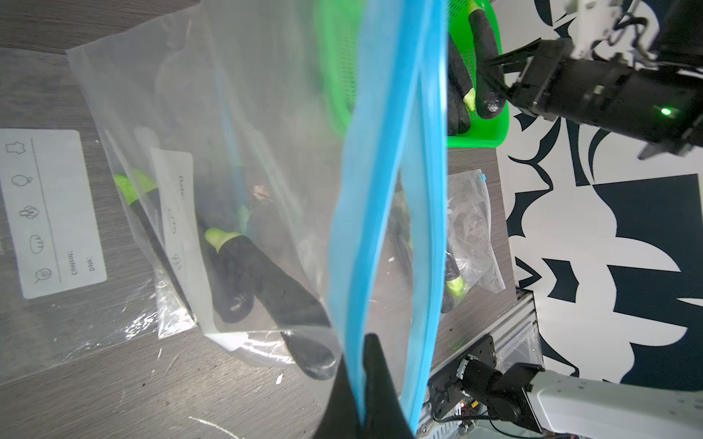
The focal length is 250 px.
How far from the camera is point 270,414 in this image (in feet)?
1.019

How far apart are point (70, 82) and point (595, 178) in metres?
0.828

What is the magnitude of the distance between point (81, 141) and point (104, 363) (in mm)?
200

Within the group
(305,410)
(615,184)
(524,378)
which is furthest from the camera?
(615,184)

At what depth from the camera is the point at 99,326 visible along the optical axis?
23.5 centimetres

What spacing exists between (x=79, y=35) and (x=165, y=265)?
223mm

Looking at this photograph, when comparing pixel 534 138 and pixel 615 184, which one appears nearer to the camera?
pixel 615 184

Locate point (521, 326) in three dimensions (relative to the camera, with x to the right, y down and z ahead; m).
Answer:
(0.415, 0.274, 0.624)

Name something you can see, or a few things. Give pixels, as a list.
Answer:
- flat labelled bag [49,212]
- clear zip-top bag [266,113]
- blue zipper strip [380,190]

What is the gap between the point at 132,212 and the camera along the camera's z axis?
25.0cm

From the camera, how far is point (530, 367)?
0.412 m

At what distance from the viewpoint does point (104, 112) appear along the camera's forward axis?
0.795 ft

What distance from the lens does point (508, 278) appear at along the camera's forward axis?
2.017ft

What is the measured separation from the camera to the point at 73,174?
22.8cm

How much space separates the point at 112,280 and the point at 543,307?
84.8 cm

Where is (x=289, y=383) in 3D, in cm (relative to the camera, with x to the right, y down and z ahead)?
(-9.0, 21.3, 32.4)

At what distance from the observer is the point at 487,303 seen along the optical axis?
0.561 meters

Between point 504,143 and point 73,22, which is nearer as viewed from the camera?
point 73,22
